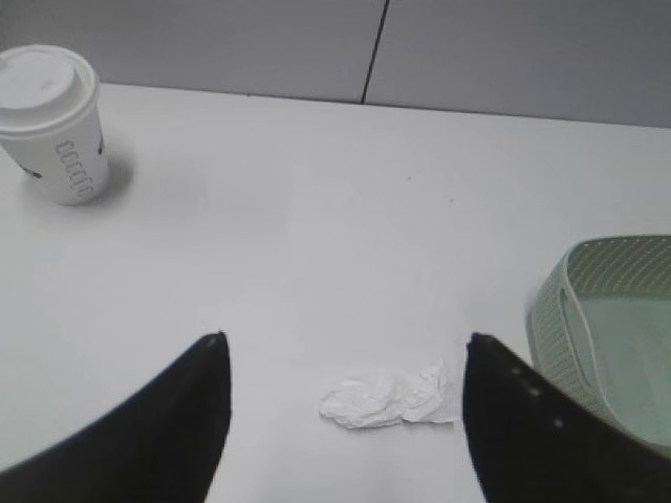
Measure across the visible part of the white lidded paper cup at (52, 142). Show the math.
Real size ~ 13.1 cm
Opposite edges: (42, 46), (59, 203)
Size in pixels = sqrt((59 - 42)**2 + (203 - 46)**2) = 158 px
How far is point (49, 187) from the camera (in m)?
0.43
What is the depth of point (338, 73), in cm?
54.5
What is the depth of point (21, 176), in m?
0.47
